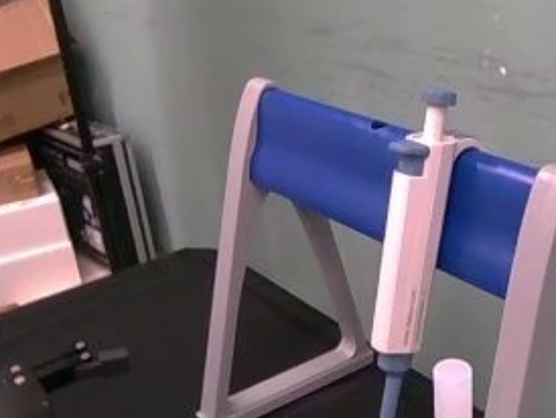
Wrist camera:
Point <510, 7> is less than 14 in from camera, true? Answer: no
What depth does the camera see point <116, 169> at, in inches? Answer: 70.7
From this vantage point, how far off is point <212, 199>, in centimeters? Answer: 161.9
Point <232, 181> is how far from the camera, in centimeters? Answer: 60.5
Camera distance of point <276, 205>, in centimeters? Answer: 143.5
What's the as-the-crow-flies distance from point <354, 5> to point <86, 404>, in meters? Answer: 0.613
